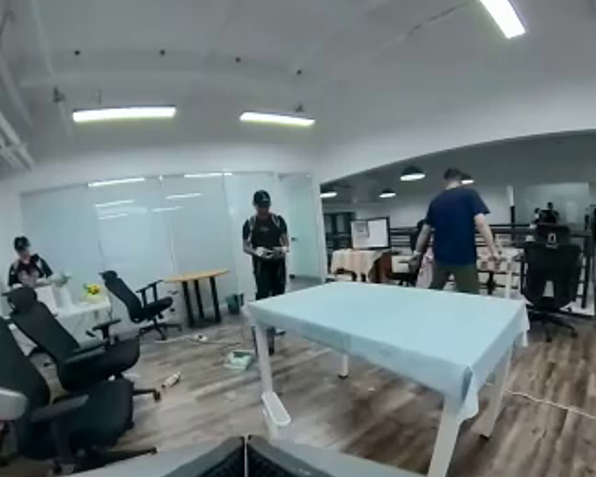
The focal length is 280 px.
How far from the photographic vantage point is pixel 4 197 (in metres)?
2.571

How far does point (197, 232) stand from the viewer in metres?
4.244

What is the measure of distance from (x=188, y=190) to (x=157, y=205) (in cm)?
55.8

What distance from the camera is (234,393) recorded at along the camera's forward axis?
5.841 ft

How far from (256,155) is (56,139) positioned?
3225mm

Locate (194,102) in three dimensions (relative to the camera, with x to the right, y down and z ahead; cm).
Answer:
(-157.6, -225.6, 423.0)

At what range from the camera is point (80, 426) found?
0.747 metres

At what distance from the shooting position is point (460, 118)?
3.560 meters

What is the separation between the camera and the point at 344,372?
1.958 m

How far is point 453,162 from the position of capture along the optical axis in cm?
585.2

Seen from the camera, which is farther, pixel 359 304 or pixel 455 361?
pixel 359 304

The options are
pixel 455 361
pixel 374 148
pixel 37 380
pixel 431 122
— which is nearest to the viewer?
pixel 455 361

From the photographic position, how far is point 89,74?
2.617 m

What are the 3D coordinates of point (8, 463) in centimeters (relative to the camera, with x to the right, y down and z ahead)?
(-174.4, 128.0, 75.5)

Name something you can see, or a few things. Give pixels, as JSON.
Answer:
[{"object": "dustpan", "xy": [269, 415]}]

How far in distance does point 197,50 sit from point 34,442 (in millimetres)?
4193

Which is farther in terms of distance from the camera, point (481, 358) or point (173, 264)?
point (173, 264)

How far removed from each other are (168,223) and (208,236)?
0.686m
